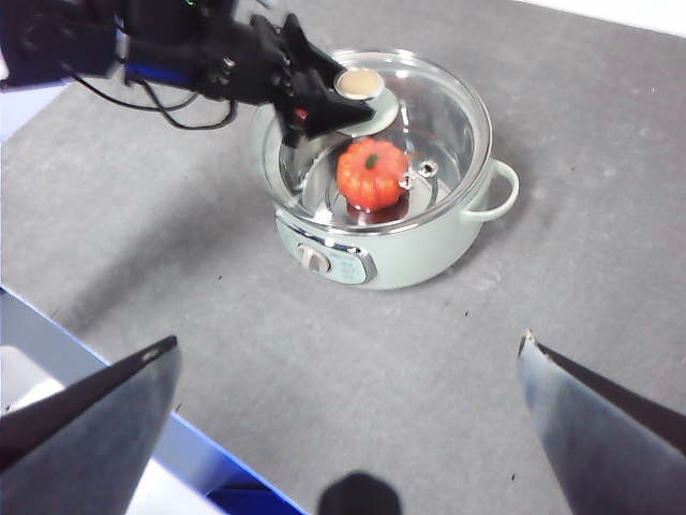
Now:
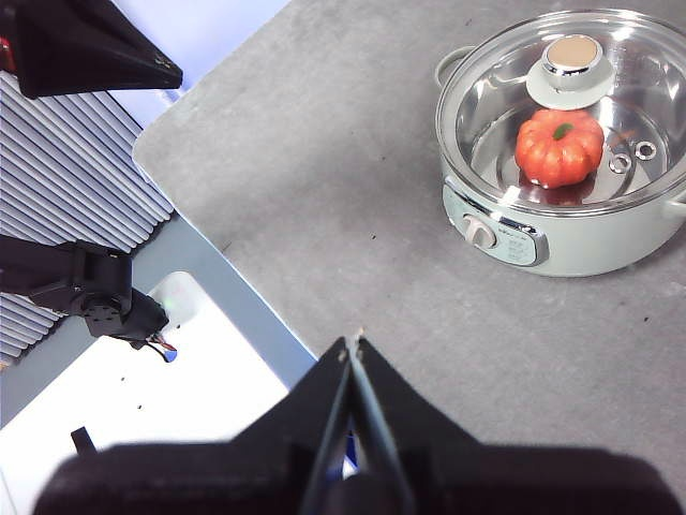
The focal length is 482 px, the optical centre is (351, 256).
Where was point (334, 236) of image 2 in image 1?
[178, 282]
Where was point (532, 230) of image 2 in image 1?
[357, 250]
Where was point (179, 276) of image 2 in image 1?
[6, 352]
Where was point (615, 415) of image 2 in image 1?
[454, 403]
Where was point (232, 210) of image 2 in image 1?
[59, 271]
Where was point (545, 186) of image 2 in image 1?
[367, 210]
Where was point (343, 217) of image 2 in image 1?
[185, 262]
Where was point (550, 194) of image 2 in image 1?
[374, 217]
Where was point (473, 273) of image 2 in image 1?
[319, 297]
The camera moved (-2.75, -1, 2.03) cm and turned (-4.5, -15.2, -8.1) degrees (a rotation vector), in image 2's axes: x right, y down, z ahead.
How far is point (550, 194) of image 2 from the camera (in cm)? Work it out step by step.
Same point in image 1: (374, 217)
Lens distortion: small
Without the rotation = (374, 217) rotated by (4.5, 15.2, 8.1) degrees = (516, 189)
Shift in x = 516 - 550 = -34 px
Pixels from centre = 516 - 351 = 165 px
Depth = (focal length × move right - pixels from centre × move ahead) / shift = (482 × (-2.75) - 165 × 2.03) / (-34) = (-1325.5 - 334.95) / (-34) = -1660.45 / (-34) = 48.8 cm
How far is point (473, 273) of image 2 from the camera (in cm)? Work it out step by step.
Same point in image 1: (319, 297)
Lens distortion: small
Without the rotation = (319, 297) rotated by (4.5, 15.2, 8.1) degrees = (445, 263)
Shift in x = 445 - 473 = -28 px
Pixels from centre = 445 - 351 = 94 px
Depth = (focal length × move right - pixels from centre × move ahead) / shift = (482 × (-2.75) - 94 × 2.03) / (-28) = (-1325.5 - 190.82) / (-28) = -1516.32 / (-28) = 54.2 cm
